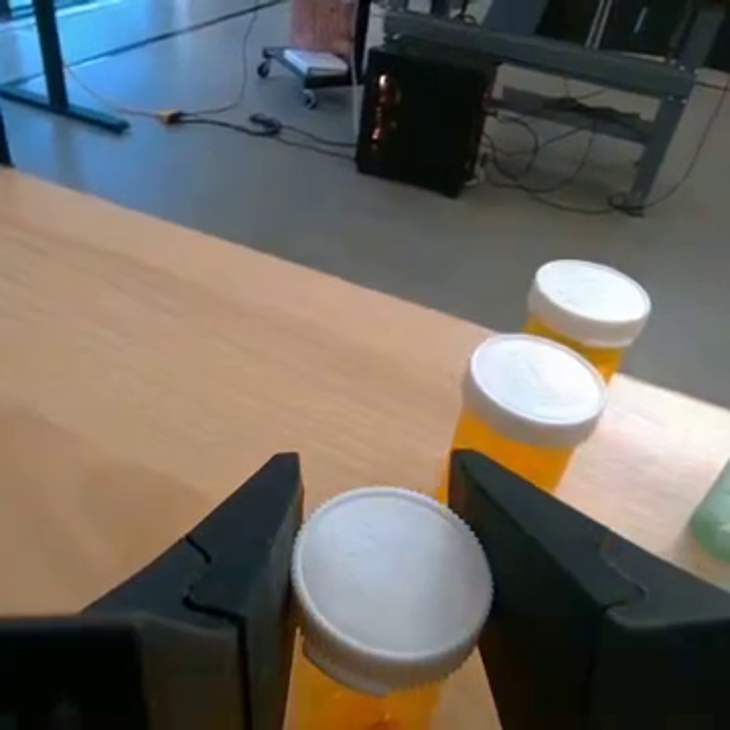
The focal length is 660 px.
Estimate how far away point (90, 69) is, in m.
3.31
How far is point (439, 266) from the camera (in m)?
2.19
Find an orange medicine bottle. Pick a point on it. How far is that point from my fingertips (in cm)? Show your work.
Where the fingertips would meet: at (385, 477), depth ~ 10.9 cm
Orange medicine bottle: at (382, 607), depth ~ 7.9 cm
Forward = object depth - fingertip depth = 7.9 - 10.9 = -3.0 cm
Right of the fingertips ~ -0.3 cm
Down from the fingertips ~ 1.1 cm
Straight-line distance = sqrt(forward**2 + right**2 + down**2) = sqrt((-3.0)**2 + (-0.3)**2 + 1.1**2) = 3.2 cm
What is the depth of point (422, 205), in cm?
251.7
